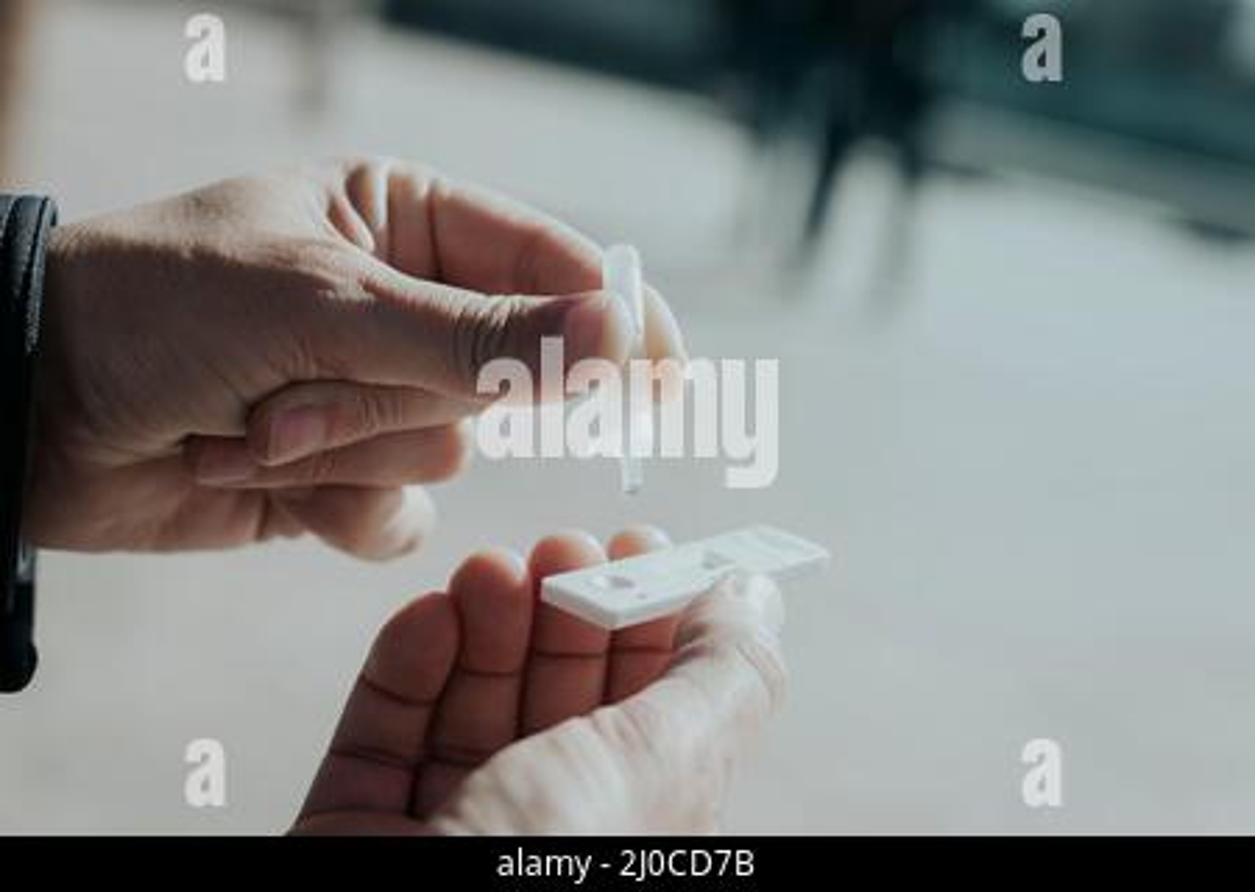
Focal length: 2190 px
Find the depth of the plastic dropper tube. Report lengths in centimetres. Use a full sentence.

From the viewpoint of this photo, the plastic dropper tube is 51 cm away.

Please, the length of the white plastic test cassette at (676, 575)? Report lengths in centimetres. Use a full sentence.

The longest measurement of the white plastic test cassette at (676, 575) is around 6 cm.

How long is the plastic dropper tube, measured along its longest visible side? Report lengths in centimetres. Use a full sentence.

End to end, the plastic dropper tube spans about 6 cm.

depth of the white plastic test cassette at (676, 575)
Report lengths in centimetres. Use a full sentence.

From where the picture was taken, the white plastic test cassette at (676, 575) is about 50 cm away.

